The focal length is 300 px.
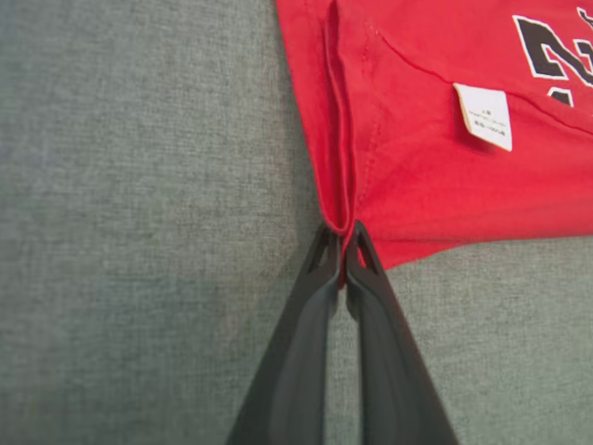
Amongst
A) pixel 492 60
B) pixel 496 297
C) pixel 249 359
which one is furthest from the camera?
pixel 492 60

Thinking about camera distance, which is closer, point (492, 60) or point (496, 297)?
point (496, 297)

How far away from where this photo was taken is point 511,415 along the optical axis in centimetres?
12.1

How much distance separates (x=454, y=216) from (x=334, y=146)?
0.060 meters

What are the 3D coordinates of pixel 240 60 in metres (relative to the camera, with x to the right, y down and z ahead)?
(-0.021, -0.060, 0.111)

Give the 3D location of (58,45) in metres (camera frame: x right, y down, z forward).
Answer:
(-0.076, -0.057, 0.099)

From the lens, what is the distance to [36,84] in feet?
0.316

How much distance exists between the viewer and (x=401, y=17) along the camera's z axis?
5.19 inches

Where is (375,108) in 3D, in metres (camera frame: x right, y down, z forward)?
(0.031, -0.046, 0.116)

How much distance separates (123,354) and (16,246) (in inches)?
1.66

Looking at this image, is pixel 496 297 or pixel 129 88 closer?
pixel 129 88

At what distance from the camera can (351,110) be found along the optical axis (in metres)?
0.110

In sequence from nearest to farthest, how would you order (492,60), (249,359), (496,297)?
(249,359) → (496,297) → (492,60)

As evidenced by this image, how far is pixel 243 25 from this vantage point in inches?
4.46

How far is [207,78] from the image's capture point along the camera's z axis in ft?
0.352

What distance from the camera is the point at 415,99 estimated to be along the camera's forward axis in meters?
0.126

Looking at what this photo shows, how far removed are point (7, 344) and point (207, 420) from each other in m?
0.059

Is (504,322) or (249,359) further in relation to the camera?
(504,322)

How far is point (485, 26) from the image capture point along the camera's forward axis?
0.148 meters

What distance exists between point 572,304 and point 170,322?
0.178 meters

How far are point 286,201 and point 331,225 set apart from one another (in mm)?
20

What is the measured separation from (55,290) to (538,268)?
0.186 m

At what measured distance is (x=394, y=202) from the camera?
116 mm
